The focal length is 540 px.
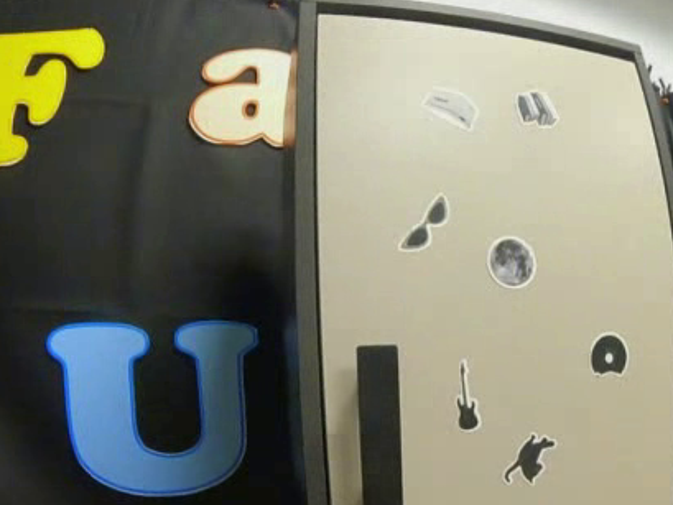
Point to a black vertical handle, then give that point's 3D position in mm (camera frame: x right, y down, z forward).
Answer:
[377,431], at (28, 143, 348)

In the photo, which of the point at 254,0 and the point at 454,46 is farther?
the point at 254,0

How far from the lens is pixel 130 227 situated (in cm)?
78.9

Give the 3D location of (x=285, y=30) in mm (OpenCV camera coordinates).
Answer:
(-108, -506, 967)

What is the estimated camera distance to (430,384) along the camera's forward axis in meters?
0.387

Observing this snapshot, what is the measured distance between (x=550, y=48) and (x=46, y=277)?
759 millimetres

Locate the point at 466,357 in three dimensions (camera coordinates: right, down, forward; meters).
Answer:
(0.102, 0.093, 0.395)

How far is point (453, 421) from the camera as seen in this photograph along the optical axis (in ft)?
1.257

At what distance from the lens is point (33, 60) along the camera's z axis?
774 millimetres

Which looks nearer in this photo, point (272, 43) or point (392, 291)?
point (392, 291)

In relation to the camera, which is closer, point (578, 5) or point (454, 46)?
point (454, 46)

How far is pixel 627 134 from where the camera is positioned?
0.456m

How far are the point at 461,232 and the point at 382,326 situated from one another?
0.108m

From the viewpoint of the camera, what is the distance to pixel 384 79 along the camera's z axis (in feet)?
1.446

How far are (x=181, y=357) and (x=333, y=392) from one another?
465 mm

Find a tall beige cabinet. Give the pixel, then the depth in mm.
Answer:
(494, 357), 397 mm

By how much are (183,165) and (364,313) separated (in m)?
0.568

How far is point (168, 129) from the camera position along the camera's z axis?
0.844 metres

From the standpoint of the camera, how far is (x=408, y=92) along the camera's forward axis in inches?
17.31
